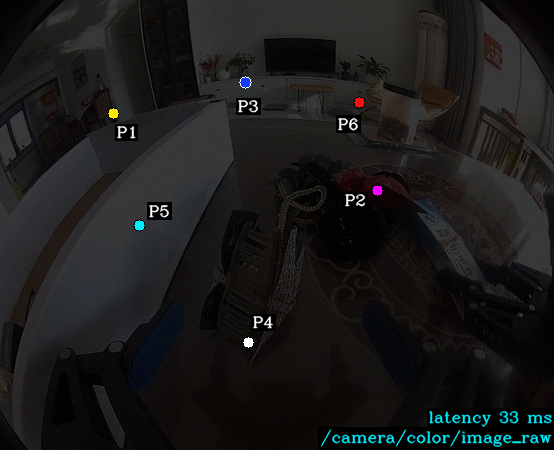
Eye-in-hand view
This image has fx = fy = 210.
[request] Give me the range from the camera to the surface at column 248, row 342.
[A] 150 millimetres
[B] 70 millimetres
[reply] [A]
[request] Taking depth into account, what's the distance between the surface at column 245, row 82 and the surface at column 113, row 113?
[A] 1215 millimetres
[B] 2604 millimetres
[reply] [B]
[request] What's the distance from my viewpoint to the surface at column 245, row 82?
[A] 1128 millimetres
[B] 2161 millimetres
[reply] [B]
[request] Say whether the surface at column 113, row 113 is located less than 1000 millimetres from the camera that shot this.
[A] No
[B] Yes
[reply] [A]
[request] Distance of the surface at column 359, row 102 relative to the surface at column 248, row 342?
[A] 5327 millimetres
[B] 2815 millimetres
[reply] [B]
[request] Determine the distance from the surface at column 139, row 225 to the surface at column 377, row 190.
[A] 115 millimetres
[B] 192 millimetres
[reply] [B]
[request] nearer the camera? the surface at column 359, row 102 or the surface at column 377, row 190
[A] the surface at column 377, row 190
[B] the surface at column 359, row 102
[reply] [A]
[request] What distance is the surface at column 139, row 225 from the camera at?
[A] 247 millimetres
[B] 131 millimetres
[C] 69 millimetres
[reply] [B]
